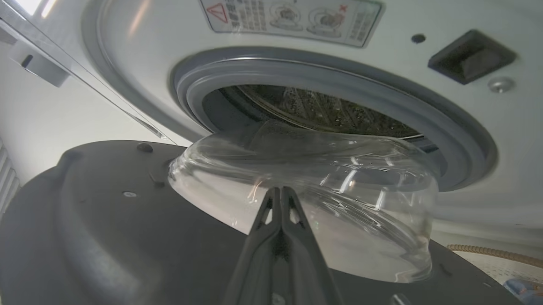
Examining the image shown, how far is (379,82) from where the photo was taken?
134 mm

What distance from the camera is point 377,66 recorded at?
0.125m

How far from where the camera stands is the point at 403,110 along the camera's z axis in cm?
13.9

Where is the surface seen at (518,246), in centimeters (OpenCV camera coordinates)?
(35.2, 13.4, 30.7)

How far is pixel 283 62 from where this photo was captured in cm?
14.4

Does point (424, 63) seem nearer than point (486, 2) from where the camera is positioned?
No

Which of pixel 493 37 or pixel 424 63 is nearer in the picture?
pixel 493 37

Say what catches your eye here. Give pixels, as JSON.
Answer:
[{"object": "clear glass bowl", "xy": [349, 214]}, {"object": "perforated steel drum", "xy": [321, 107]}]

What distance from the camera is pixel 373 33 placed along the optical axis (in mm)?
108

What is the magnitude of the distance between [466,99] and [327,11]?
0.292ft

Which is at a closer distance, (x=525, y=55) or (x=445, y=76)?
(x=525, y=55)

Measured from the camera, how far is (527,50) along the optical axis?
0.288 ft

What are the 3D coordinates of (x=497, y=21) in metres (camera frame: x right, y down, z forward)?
(0.086, -0.050, 0.084)

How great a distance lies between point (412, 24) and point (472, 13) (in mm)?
21

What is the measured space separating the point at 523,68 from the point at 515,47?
14 millimetres

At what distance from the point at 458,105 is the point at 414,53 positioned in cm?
4.7

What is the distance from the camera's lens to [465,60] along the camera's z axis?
0.102 meters

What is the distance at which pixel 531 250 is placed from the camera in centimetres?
29.8
